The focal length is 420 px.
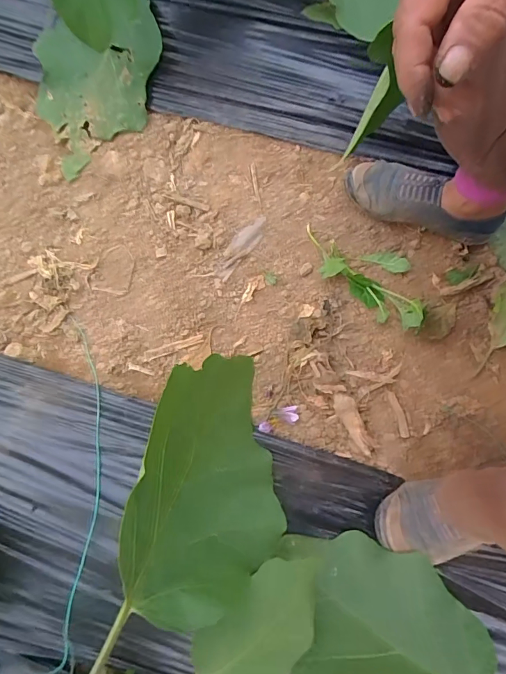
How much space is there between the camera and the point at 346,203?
67.6 centimetres

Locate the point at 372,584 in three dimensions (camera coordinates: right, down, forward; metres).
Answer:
(0.136, 0.283, 0.481)

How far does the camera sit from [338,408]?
22.80 inches

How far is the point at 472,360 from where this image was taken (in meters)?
0.63

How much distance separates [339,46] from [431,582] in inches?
28.97

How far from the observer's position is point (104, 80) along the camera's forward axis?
26.53 inches

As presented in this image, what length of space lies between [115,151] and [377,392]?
0.55m

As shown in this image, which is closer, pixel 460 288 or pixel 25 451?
pixel 25 451

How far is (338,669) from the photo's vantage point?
0.42 m

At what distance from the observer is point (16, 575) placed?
0.50 meters

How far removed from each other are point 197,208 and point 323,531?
49.7cm

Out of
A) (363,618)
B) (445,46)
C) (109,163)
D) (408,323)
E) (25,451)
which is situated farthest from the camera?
(109,163)

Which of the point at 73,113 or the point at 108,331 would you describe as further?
the point at 73,113

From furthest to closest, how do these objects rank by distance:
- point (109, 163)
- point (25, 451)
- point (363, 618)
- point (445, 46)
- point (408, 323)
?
point (109, 163) → point (408, 323) → point (25, 451) → point (363, 618) → point (445, 46)

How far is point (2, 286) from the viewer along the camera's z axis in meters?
0.64

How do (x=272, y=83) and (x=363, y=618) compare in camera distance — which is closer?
(x=363, y=618)

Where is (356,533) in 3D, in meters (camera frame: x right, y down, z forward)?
(0.125, 0.238, 0.512)

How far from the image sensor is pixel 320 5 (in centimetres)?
61.8

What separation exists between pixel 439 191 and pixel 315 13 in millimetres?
321

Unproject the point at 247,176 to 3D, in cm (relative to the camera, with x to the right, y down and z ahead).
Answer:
(-0.8, -25.8, 68.0)

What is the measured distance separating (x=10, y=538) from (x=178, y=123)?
63.7 centimetres

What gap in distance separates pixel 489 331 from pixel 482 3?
1.797 feet

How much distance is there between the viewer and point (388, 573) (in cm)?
48.7
